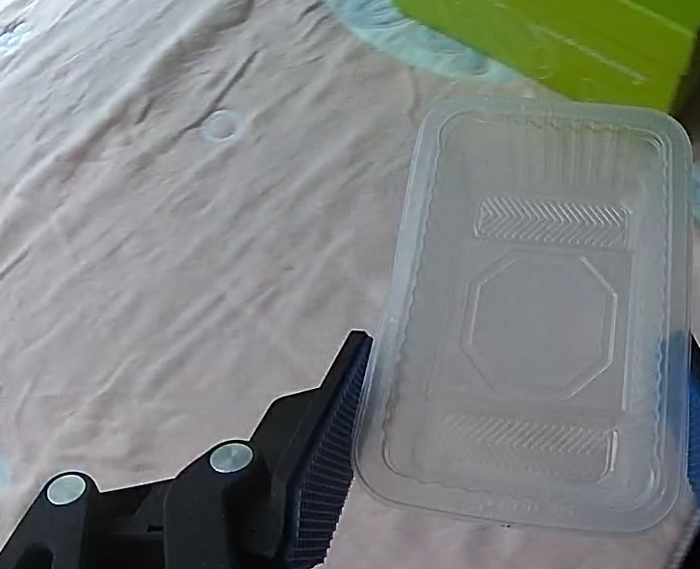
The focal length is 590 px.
Q: Which is farther from the spot the photo was taken from, the spot at (275, 110) or the spot at (504, 534)?
A: spot at (275, 110)
Q: Which is farther from the spot the photo was taken from, the spot at (228, 333) or the spot at (32, 7)?
A: spot at (32, 7)
Q: Which is farther from the spot the photo was taken from, the spot at (166, 201) or the spot at (103, 427)?
A: spot at (166, 201)
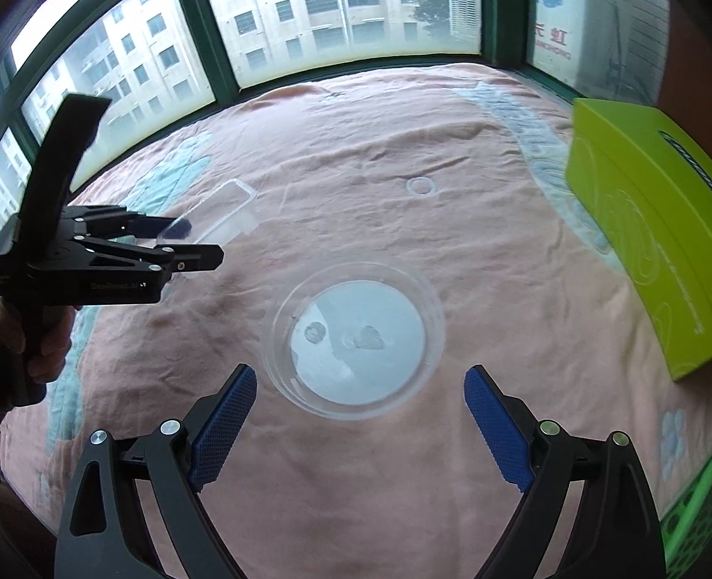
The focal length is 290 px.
Q: Which is farther from the spot the photo was taken from, the spot at (562, 324) or the spot at (270, 102)?
A: spot at (270, 102)
Q: Which is farther from the spot the photo was taken from, the spot at (260, 146) or the spot at (333, 431)?
A: spot at (260, 146)
Q: Which is farther from the spot the photo was taken from, the spot at (304, 357) or the spot at (499, 143)?
A: spot at (499, 143)
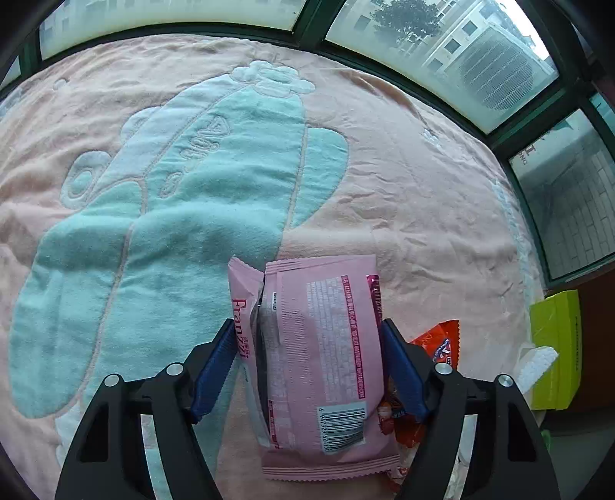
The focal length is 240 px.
Q: Which is farther from the spot the photo was taken from, the spot at (390, 184) or the spot at (130, 350)?
A: spot at (390, 184)
Q: Which is farther from the spot the photo was taken from, the spot at (243, 408) or the spot at (362, 197)?
A: spot at (362, 197)
Q: Which is farther from the spot the photo was taken from, the spot at (433, 303) or the spot at (140, 230)?
A: spot at (433, 303)
